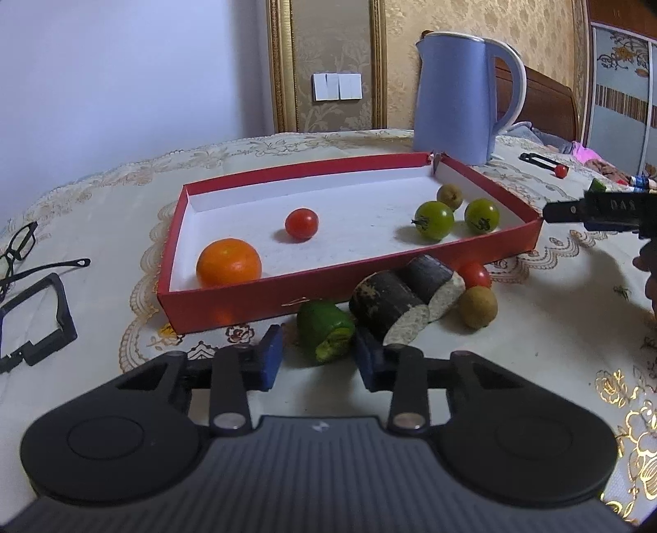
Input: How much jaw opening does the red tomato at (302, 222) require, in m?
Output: 0.026 m
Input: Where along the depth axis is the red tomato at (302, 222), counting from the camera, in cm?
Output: 24.3 cm
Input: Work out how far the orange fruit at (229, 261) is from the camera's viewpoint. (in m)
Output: 0.180 m
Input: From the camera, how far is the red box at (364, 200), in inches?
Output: 12.5 in
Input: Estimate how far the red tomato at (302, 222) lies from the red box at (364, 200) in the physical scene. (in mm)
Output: 101 mm
